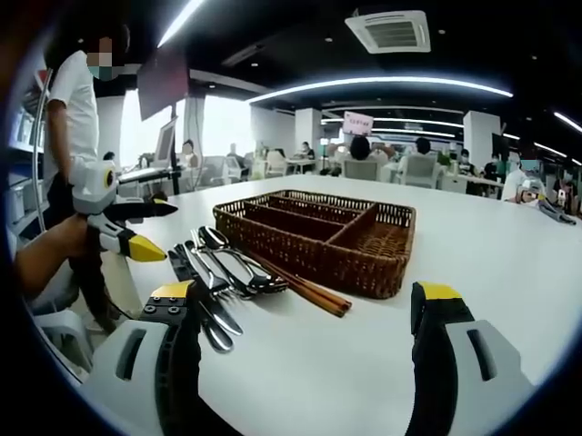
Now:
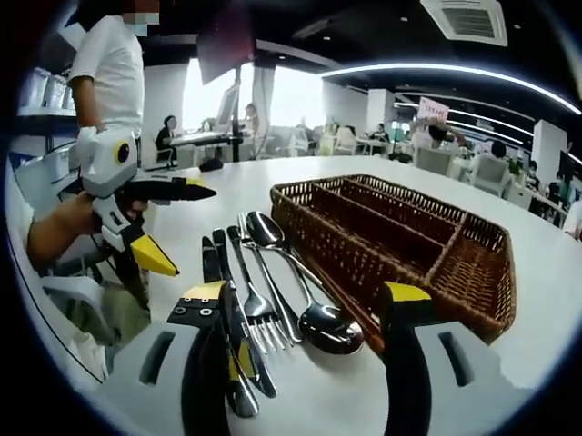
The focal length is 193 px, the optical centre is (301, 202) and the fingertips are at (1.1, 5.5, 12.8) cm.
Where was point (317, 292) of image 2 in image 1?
[258, 270]
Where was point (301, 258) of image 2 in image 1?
[243, 252]
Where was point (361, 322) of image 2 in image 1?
[291, 281]
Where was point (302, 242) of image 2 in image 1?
[241, 242]
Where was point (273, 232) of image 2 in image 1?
[220, 238]
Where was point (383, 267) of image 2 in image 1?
[303, 244]
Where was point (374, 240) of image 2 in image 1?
[296, 233]
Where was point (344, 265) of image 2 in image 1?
[273, 251]
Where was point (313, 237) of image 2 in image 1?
[249, 238]
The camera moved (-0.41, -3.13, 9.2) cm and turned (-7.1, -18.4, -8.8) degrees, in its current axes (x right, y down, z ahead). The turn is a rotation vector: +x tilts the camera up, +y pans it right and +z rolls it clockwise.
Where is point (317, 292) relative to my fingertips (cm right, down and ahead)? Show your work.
Same point in image 1: (258, 270)
Lens distortion: small
Corrected for the turn = (258, 270) rotated by (7.1, 18.4, 8.8) degrees = (313, 240)
Parallax in y = 240 - 292 = -52 px
Pixels from centre = 240 - 202 = 38 px
Depth = (focal length * move down - pixels from centre * move ahead) / parallax = (193 * (-3.13) - 38 * 9.2) / (-52) = (-604.09 - 349.6) / (-52) = -953.69 / (-52) = 18.3 cm
Right of the camera: about 1.7 cm
Down from the camera: about 9.3 cm
From the fingertips = (right, down, depth) - fingertips = (1.7, 9.3, 18.3) - (1.1, 5.5, 12.8) = (0.6, 3.8, 5.5) cm
Between the fingers? no
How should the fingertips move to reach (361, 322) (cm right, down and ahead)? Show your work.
Same point in image 1: (291, 281)
Lens distortion: too large to triangulate
Depth: about 13.5 cm
Right of the camera: about 5.1 cm
Down from the camera: about 10.2 cm
From the fingertips = (right, down, depth) - fingertips = (5.1, 10.2, 13.5) - (1.1, 5.5, 12.8) = (4.0, 4.7, 0.7) cm
Between the fingers? no
